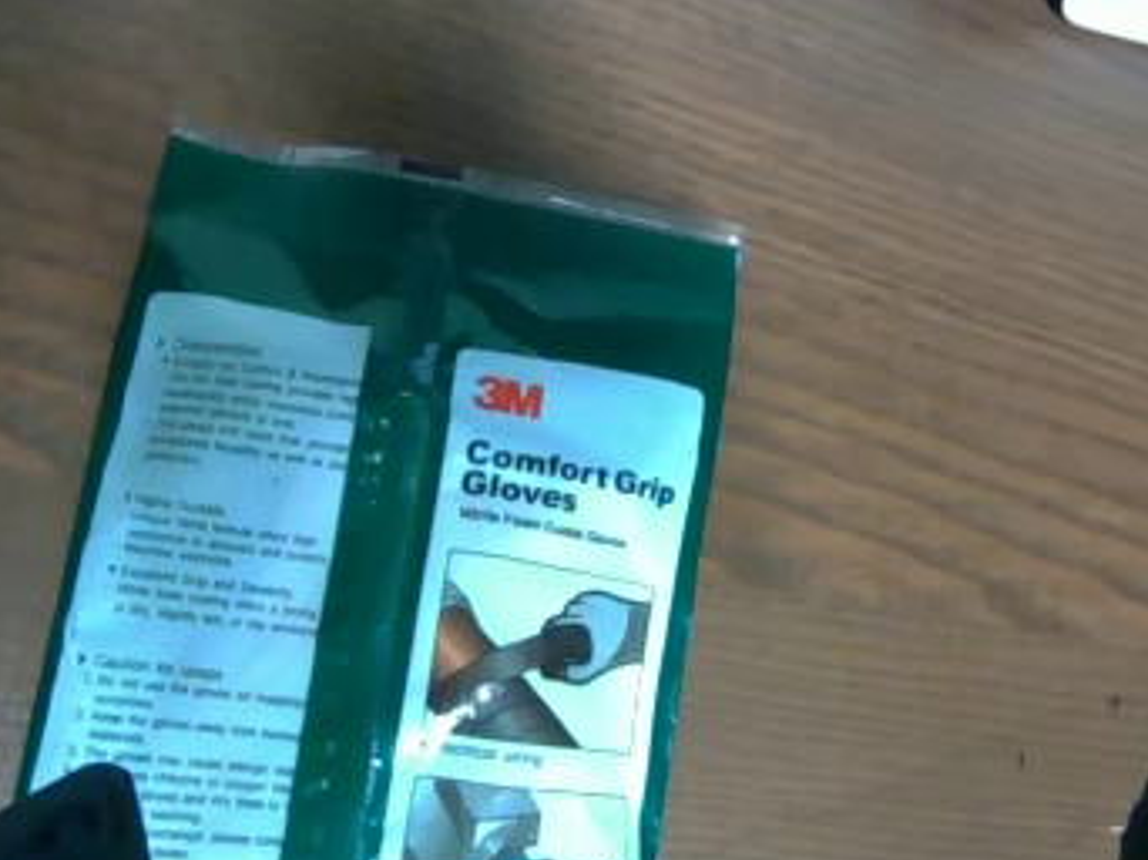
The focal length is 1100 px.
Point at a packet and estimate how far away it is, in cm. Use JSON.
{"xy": [374, 626], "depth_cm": 23.1}
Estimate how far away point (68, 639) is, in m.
0.22
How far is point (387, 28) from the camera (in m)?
0.28
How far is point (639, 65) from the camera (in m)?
0.31
